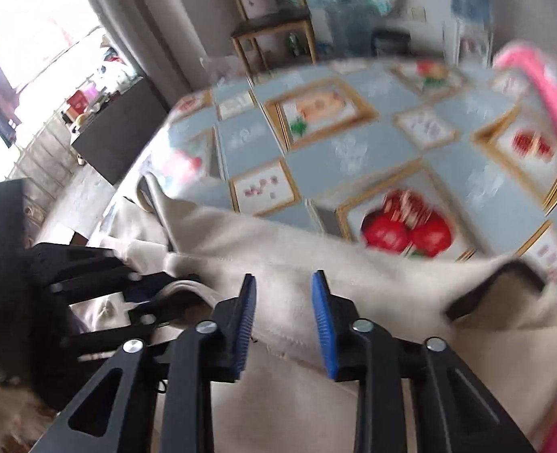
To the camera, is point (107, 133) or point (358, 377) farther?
point (107, 133)

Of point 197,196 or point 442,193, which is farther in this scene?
point 197,196

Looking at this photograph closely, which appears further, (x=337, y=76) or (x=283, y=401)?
(x=337, y=76)

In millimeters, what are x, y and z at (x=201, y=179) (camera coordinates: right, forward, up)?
(-97, 300, 59)

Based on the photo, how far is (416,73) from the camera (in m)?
0.299

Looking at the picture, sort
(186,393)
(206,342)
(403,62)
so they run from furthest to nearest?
(403,62) > (206,342) > (186,393)

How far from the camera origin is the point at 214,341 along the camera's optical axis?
7.6 centimetres

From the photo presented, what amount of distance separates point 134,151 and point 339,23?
4.845ft

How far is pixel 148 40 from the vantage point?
101.8cm

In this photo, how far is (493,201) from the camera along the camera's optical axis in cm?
16.9

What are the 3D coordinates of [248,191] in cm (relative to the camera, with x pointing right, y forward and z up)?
(-3.2, 26.5, 3.8)

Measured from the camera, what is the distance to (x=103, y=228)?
317 mm

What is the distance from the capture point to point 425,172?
0.704 ft

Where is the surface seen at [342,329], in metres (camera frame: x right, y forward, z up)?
(0.022, 0.079, -0.036)

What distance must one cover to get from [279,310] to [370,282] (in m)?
0.065

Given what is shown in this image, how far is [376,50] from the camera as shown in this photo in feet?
3.539

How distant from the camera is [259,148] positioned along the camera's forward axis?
29.7cm

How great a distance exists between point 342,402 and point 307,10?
1445 millimetres

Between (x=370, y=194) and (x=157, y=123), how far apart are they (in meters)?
1.441

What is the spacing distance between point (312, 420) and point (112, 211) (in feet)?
1.262

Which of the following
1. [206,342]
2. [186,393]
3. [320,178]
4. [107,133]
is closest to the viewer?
[186,393]

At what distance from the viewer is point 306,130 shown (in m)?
0.291

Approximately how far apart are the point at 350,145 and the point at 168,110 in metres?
1.450
